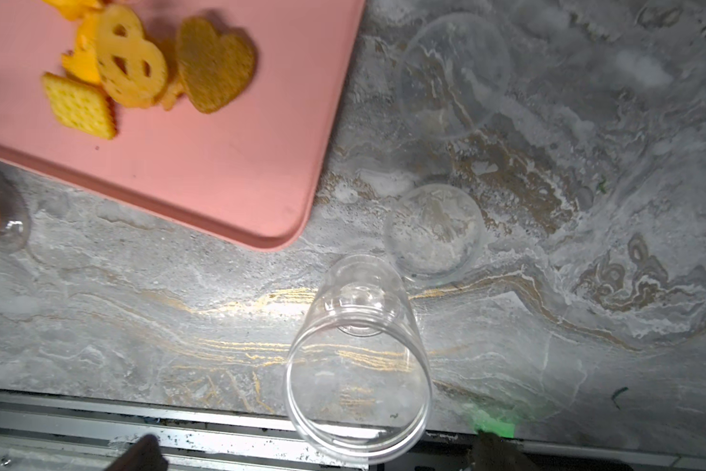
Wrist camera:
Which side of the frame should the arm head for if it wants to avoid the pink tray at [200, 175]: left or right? Right
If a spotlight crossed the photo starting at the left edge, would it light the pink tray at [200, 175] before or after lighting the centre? Before
